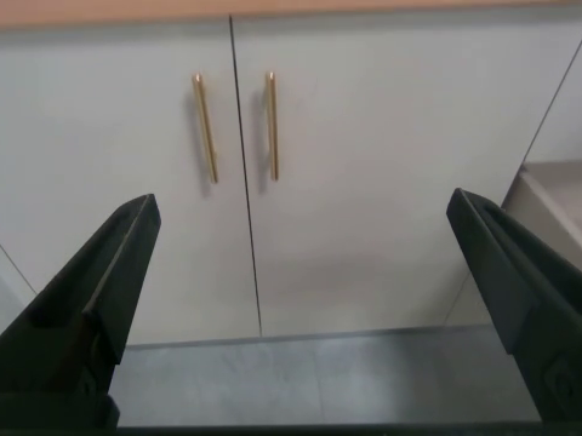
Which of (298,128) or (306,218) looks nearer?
(298,128)

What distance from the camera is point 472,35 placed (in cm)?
43.5

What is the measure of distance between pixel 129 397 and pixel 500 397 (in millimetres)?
804

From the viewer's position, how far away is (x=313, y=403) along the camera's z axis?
838mm

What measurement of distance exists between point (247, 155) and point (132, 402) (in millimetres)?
641

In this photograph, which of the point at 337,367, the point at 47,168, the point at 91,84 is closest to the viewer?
the point at 91,84

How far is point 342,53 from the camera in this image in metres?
0.43

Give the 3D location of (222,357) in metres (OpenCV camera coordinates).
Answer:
(-0.161, 0.325, 0.903)

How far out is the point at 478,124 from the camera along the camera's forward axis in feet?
1.71

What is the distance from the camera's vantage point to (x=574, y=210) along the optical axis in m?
0.72

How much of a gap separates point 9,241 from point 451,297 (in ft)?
2.58

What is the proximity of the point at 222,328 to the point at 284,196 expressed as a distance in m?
0.37

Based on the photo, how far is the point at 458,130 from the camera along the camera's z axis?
523 millimetres

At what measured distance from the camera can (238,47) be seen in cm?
41.4

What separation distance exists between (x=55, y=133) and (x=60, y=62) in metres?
0.09

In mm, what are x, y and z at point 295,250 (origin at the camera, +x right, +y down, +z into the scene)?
(5, 53, 651)

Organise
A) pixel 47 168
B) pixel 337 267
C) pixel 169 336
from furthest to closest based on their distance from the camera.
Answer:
pixel 169 336 → pixel 337 267 → pixel 47 168

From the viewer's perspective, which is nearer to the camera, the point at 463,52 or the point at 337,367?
the point at 463,52

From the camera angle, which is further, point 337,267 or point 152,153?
point 337,267

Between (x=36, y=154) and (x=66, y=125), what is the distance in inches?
2.46

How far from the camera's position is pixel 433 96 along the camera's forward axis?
1.581 ft

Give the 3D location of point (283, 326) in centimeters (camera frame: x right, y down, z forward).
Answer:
(-1.8, 22.5, 81.2)

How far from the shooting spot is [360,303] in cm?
78.1
